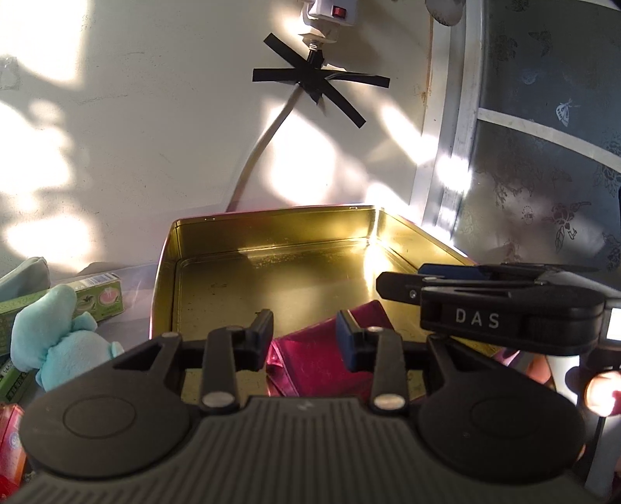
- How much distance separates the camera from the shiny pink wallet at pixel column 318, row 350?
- approximately 19.3 centimetres
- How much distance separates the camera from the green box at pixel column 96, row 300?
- approximately 24.1 centimetres
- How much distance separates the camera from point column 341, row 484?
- approximately 3.7 centimetres
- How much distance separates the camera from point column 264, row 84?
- approximately 33.9 centimetres
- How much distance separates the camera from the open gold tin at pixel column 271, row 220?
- approximately 39.2 centimetres
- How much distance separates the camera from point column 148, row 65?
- approximately 26.0 centimetres
